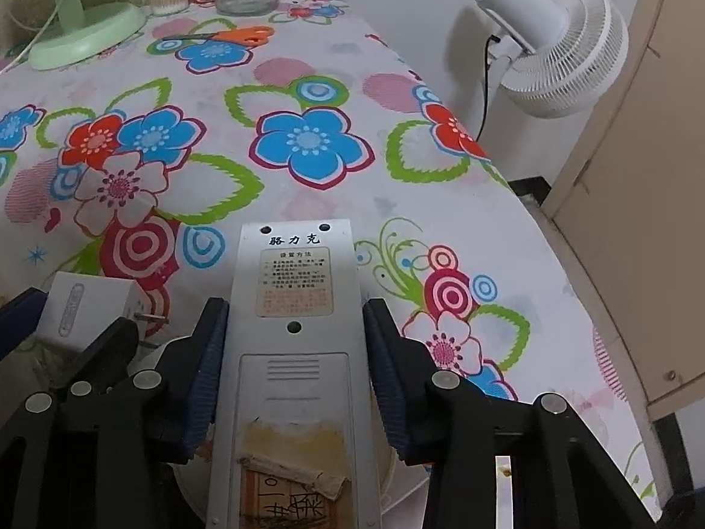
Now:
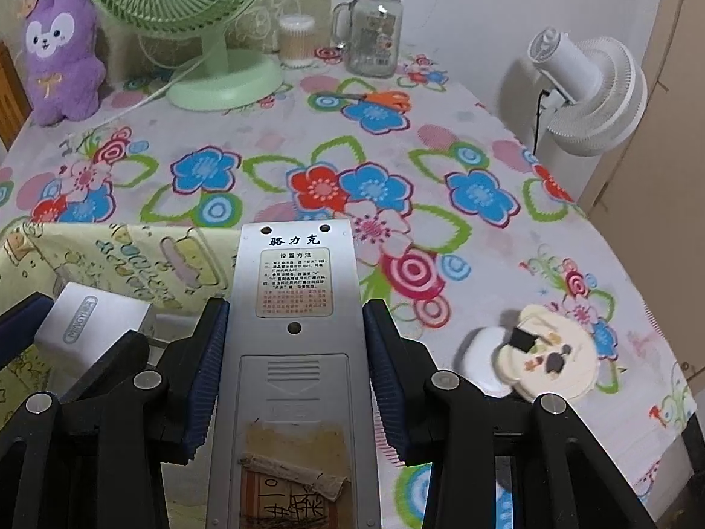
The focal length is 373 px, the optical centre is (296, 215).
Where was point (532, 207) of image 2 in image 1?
[398, 160]
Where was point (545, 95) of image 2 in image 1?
[495, 41]
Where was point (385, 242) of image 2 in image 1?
[125, 205]
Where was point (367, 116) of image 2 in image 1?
[202, 55]
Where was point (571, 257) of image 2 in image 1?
[449, 244]
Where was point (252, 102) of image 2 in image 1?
[93, 54]
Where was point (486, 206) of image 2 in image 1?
[309, 156]
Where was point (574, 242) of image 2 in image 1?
[467, 219]
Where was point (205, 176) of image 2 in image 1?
[6, 136]
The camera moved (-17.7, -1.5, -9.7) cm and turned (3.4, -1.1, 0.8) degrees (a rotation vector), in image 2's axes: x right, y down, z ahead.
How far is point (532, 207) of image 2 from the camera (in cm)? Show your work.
Match in image 1: (398, 160)
Lens distortion: too large to triangulate
Depth by eye ~ 33.5 cm
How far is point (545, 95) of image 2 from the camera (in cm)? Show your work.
Match in image 1: (495, 41)
Lens distortion: too large to triangulate
Depth by eye ~ 61.1 cm
